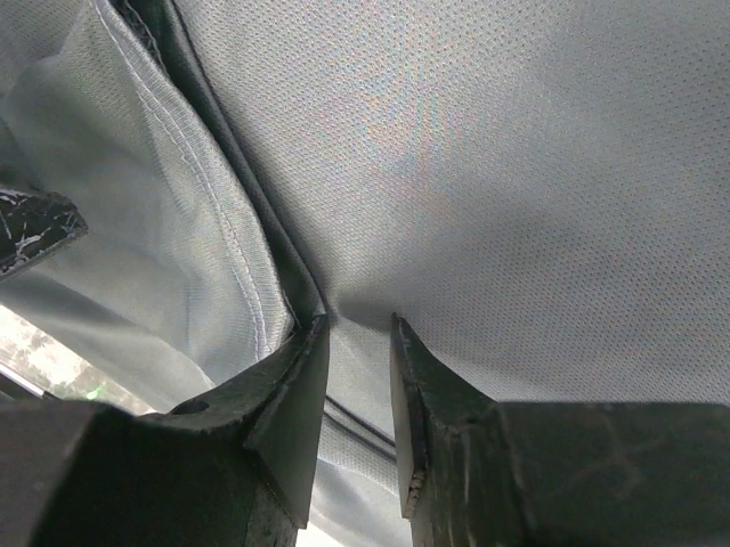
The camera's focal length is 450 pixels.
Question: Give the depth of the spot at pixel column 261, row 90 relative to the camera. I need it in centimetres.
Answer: ~12.2 cm.

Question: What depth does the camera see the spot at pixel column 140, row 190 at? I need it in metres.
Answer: ~0.157 m.

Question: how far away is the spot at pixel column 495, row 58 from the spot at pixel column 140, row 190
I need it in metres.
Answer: ~0.125 m.

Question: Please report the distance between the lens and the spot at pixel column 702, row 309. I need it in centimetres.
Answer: ~10.9 cm.

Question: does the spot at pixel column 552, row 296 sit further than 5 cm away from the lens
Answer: Yes.

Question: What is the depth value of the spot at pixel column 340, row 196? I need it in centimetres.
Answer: ~13.1 cm.

